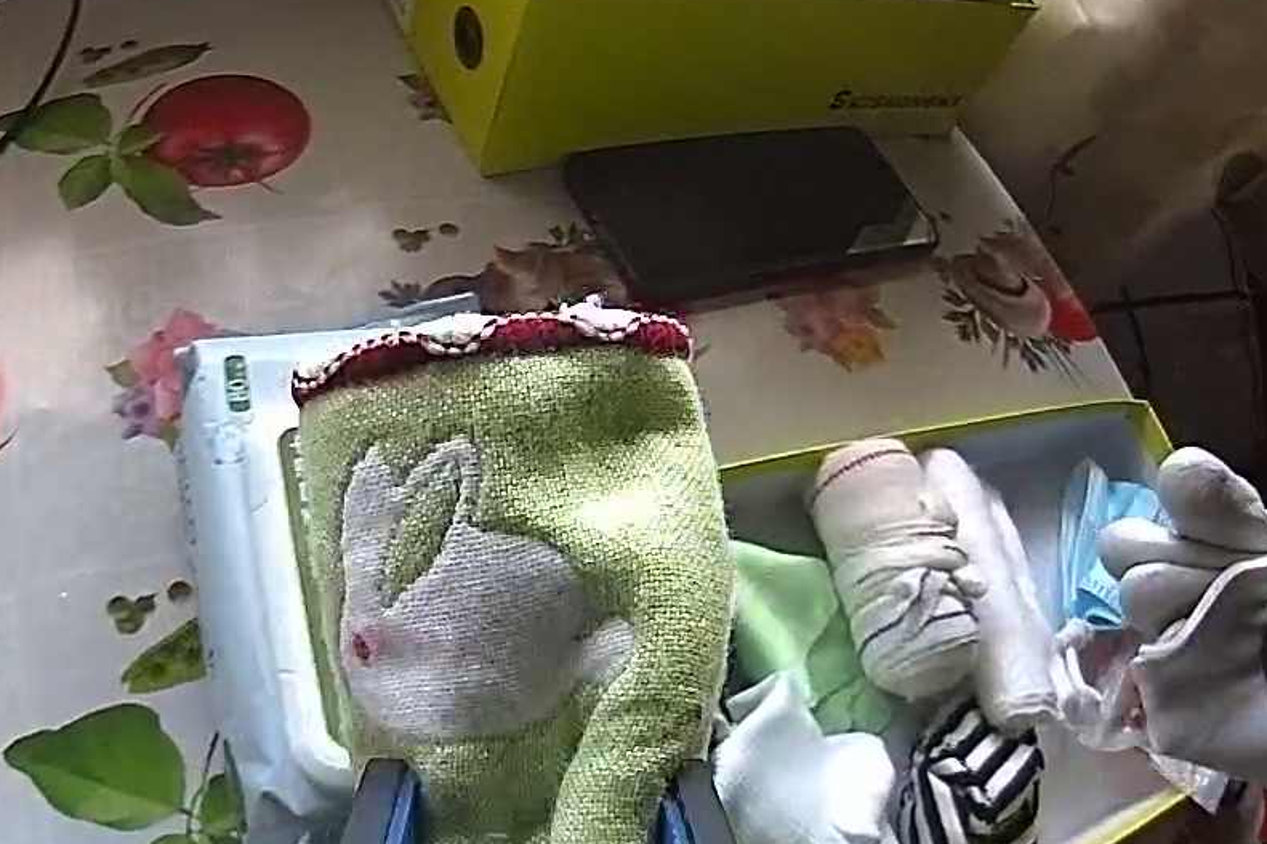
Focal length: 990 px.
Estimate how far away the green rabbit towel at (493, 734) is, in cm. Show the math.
Actual size ≈ 4.6 cm
Edge pixels: (351, 752), (710, 708)
Size in pixels = √((710 - 351)² + (752 - 708)²) = 362 px
Distance from the camera = focal length × actual size / size in pixels = 990 × 4.6 / 362 = 12.6 cm
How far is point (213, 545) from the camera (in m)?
0.23
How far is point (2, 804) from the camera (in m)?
0.24
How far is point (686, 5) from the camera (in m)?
0.32
